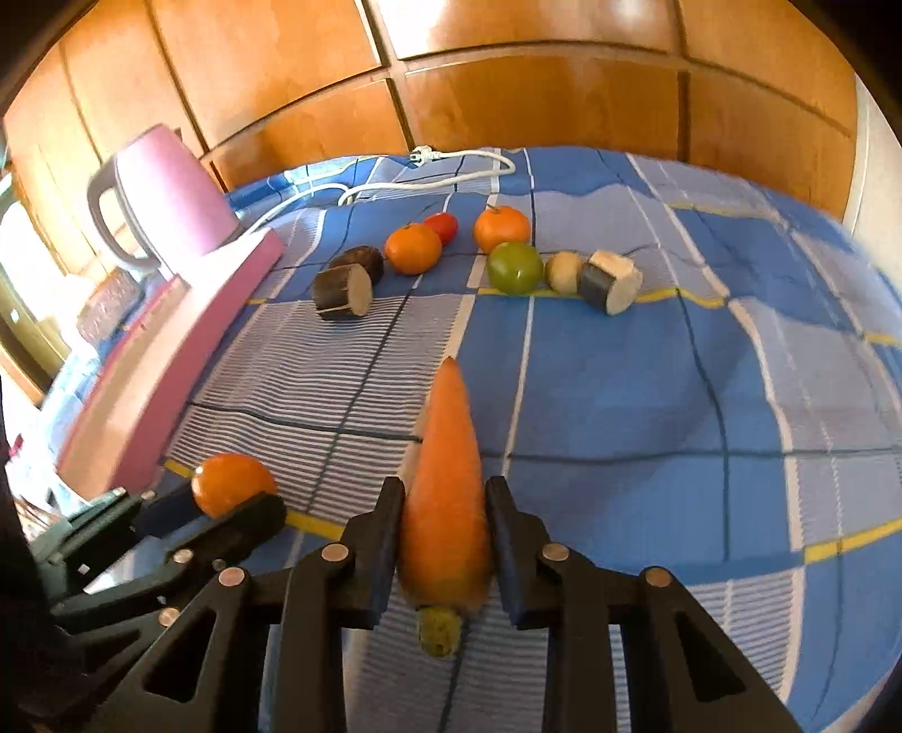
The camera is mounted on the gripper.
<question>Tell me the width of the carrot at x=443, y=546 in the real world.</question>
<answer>The real width of the carrot at x=443, y=546 is roughly 0.025 meters.</answer>
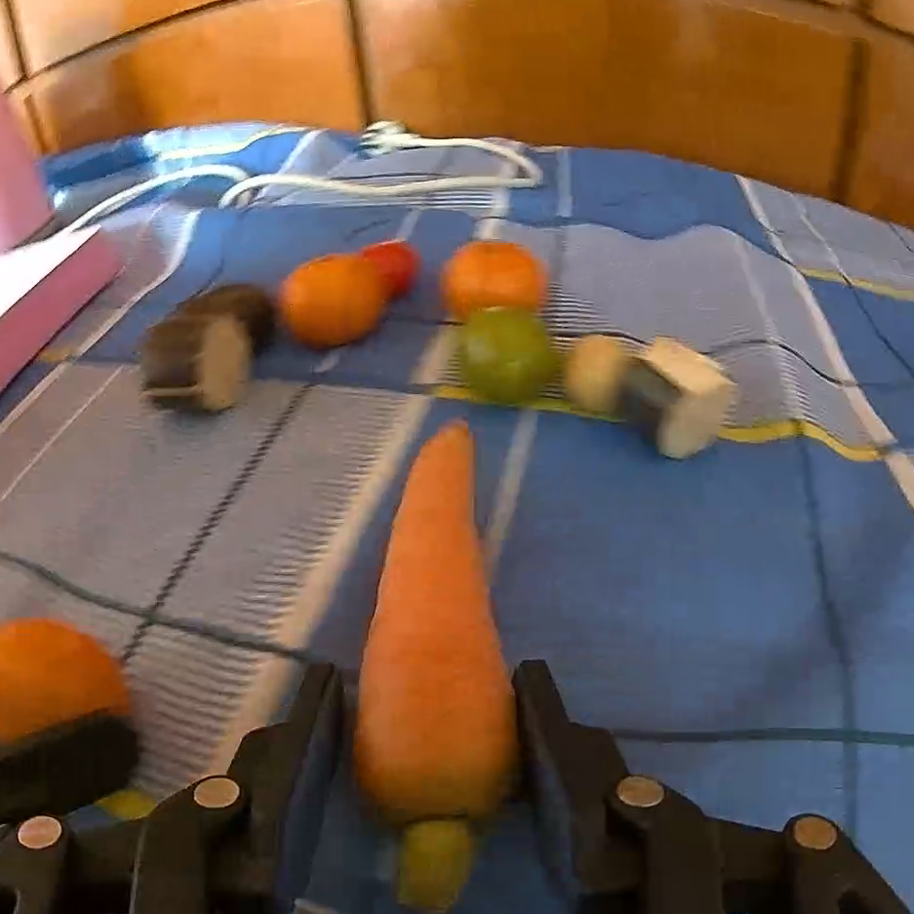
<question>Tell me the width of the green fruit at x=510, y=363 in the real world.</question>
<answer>The real width of the green fruit at x=510, y=363 is roughly 0.031 meters.</answer>
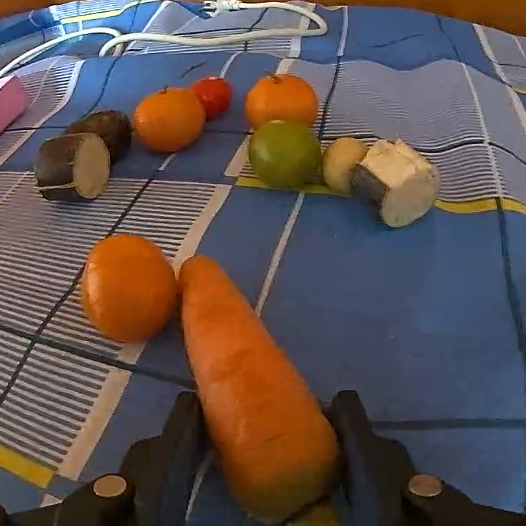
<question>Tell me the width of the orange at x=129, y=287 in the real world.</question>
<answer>The real width of the orange at x=129, y=287 is roughly 0.033 meters.</answer>
